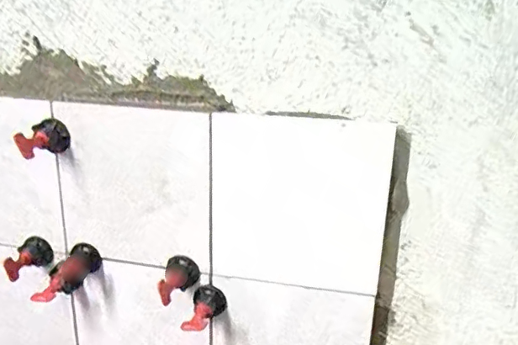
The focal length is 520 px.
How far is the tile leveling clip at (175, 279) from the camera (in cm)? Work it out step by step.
Opposite edges: (158, 292), (196, 263)
True span: about 4.3 cm
Apparent span = sqrt((196 - 158)^2 + (292 - 263)^2) = 48 px
Depth = focal length * true span / apparent span = 520 * 4.3 / 48 = 46.6 cm
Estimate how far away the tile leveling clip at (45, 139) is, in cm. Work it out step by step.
Opposite edges: (20, 153), (68, 129)
True span: about 4.6 cm
Apparent span = sqrt((68 - 20)^2 + (153 - 129)^2) = 54 px
Depth = focal length * true span / apparent span = 520 * 4.6 / 54 = 44.3 cm
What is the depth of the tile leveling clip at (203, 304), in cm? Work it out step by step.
Opposite edges: (210, 284), (191, 331)
True span: about 4.6 cm
Apparent span = sqrt((210 - 191)^2 + (331 - 284)^2) = 51 px
Depth = focal length * true span / apparent span = 520 * 4.6 / 51 = 46.9 cm
